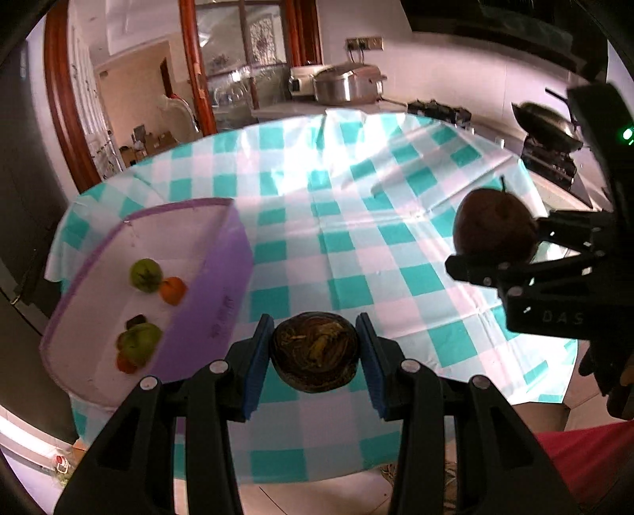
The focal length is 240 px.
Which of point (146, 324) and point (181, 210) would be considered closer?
point (146, 324)

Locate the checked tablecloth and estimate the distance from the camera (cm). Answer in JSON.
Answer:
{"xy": [357, 222], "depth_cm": 45.6}

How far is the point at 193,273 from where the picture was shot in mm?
389

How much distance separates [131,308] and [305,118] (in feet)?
1.815

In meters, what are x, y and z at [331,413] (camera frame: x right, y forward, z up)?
(0.016, 0.220, -0.158)

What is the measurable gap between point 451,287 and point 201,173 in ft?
1.855

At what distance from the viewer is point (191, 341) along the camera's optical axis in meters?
0.203

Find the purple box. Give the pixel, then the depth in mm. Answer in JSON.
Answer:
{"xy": [222, 285], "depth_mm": 274}

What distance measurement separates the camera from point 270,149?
0.527 meters

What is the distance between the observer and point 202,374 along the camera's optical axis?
6.7 centimetres

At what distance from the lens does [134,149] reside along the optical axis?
3708 millimetres

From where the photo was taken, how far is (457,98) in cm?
79.5

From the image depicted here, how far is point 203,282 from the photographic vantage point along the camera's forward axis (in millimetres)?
228

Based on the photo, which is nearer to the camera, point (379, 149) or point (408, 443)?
point (408, 443)

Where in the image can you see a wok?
(551, 125)

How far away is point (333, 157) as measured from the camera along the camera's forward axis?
563mm

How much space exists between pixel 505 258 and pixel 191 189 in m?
0.593

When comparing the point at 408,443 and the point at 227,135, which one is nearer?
the point at 408,443

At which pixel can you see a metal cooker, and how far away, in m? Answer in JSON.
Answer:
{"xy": [349, 85], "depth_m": 0.865}

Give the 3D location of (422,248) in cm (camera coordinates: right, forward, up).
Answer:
(18.1, 38.8, 2.2)

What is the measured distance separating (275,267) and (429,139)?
0.461 m
